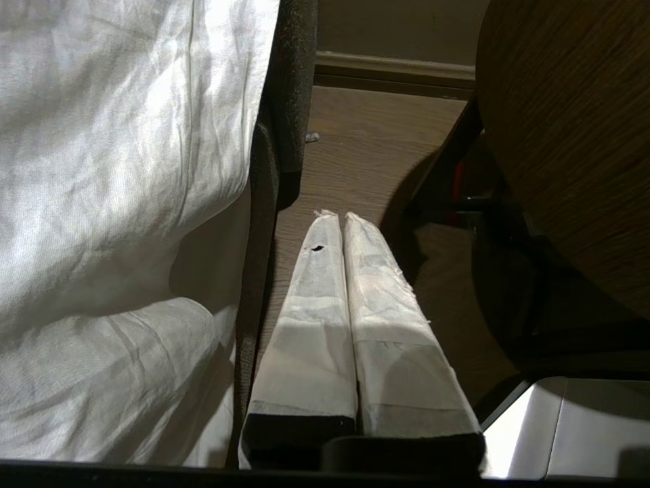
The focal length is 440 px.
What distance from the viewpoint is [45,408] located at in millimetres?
125

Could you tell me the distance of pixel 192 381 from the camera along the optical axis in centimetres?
21.1

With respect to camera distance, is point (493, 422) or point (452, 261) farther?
point (452, 261)

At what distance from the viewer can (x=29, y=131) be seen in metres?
0.123

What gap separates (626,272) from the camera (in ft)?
0.856

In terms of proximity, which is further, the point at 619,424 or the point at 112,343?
the point at 619,424

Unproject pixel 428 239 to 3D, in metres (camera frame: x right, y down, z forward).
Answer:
(0.178, -0.008, 0.770)

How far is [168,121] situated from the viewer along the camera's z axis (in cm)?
16.2

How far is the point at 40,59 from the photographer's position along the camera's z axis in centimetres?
12.5

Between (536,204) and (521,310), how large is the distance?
0.509 m

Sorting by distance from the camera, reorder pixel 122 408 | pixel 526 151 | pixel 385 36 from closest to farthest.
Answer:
1. pixel 122 408
2. pixel 526 151
3. pixel 385 36

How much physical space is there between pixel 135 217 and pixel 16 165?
0.038 metres

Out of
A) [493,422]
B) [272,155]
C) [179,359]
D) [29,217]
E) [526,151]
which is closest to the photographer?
[29,217]

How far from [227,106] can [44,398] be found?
132 millimetres

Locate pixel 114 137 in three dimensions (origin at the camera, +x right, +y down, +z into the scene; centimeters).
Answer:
(-7.2, -3.6, 14.7)

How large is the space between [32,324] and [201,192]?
7.9 cm

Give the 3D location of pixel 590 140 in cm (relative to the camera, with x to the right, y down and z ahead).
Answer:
(13.4, -5.2, 23.0)

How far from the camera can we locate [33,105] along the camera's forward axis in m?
0.124

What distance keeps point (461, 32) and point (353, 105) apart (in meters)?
0.208

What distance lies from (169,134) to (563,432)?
459 mm

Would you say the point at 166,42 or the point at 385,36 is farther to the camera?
the point at 385,36

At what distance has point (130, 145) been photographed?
0.151 m

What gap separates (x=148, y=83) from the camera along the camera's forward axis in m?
0.159
